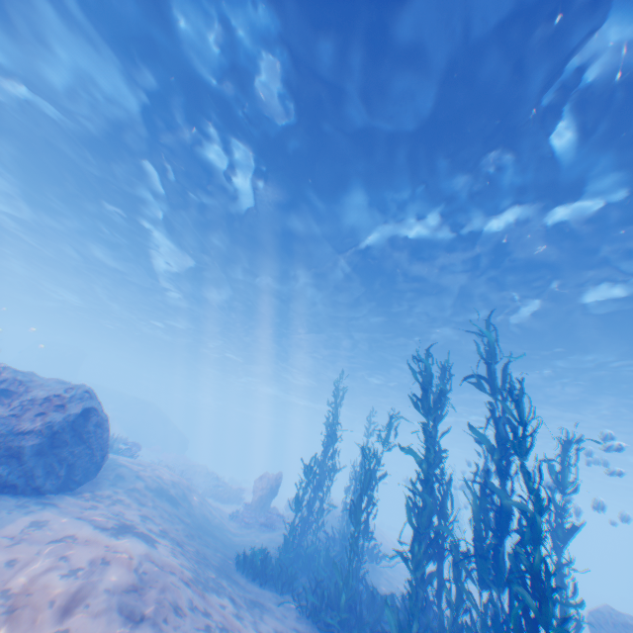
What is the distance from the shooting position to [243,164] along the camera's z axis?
40.1ft

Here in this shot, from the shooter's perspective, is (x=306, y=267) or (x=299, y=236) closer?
(x=299, y=236)

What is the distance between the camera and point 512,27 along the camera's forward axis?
276 inches

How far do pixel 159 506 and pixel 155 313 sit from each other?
23350 millimetres

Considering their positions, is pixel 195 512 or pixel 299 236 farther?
pixel 299 236

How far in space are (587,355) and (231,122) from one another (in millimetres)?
20576

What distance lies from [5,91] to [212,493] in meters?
25.0

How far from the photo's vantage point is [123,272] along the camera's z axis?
2406 cm

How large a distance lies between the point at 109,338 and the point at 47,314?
306 inches

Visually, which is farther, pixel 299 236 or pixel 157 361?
pixel 157 361

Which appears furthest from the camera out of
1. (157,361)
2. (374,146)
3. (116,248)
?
(157,361)

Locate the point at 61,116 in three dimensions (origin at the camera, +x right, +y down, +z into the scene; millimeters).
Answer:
(-10128, -7965, 12586)

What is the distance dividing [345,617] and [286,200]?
1351cm

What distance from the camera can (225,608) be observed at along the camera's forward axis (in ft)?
20.1

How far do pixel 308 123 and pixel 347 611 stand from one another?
46.3 ft

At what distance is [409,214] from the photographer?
12.1 metres

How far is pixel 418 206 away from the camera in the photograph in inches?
462

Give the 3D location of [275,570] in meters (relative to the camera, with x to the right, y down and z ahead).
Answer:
(-1.19, 7.35, 9.16)

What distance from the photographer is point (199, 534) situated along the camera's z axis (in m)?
10.1

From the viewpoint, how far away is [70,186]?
53.9 ft

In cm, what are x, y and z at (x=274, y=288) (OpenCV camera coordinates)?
(-265, -177, 1992)

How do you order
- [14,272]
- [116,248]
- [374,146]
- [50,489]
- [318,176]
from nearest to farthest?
[50,489] → [374,146] → [318,176] → [116,248] → [14,272]

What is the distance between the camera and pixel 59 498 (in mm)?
7953
